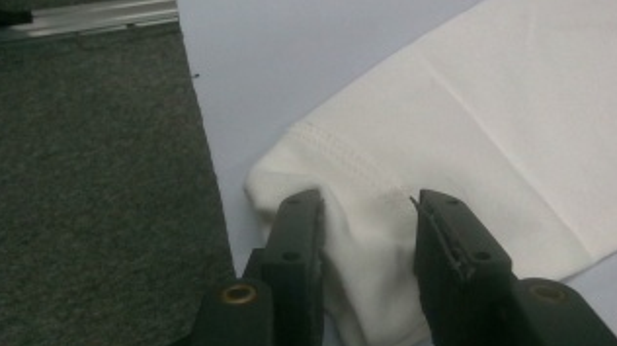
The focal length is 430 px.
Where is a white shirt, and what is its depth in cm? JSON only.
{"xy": [541, 114], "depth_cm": 14.3}
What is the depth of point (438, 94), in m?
0.141
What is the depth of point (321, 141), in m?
0.129
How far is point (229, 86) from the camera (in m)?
0.136
